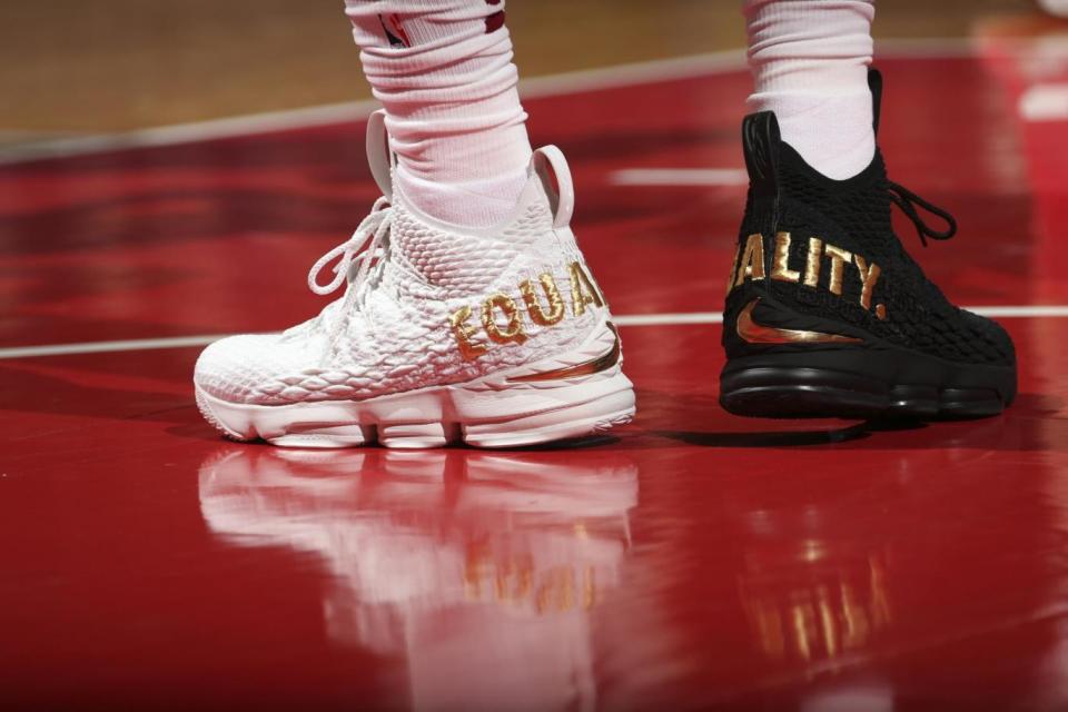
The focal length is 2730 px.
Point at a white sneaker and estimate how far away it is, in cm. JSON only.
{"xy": [434, 336], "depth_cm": 199.1}
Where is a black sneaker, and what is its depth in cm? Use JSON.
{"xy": [847, 300], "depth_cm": 197.5}
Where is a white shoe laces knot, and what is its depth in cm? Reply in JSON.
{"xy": [355, 251], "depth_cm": 206.5}
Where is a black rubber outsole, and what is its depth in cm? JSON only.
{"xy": [853, 396], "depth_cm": 196.0}
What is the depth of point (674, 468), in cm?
192.0
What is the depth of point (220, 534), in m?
1.791
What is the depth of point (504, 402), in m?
1.980
